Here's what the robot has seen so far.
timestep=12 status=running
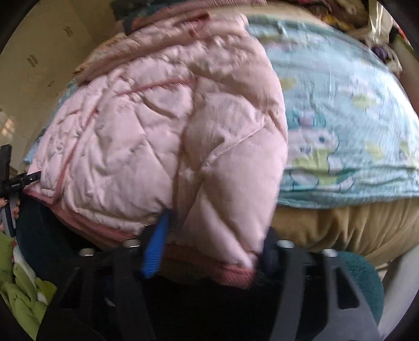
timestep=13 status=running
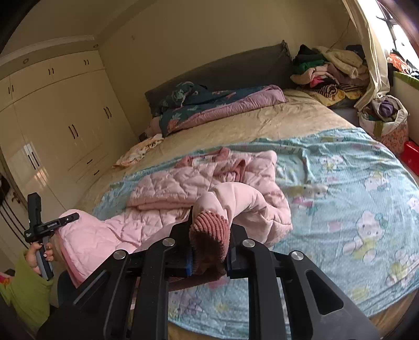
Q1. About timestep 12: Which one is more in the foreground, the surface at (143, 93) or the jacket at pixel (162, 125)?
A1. The jacket at pixel (162, 125)

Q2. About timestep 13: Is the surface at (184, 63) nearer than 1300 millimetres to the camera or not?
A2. No

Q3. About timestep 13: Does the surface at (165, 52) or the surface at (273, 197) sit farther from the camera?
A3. The surface at (165, 52)

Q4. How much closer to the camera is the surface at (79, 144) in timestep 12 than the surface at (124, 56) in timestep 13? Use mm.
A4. 1866 millimetres

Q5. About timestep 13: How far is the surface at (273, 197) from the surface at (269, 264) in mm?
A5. 308 millimetres

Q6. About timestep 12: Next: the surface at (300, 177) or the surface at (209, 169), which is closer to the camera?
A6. The surface at (209, 169)

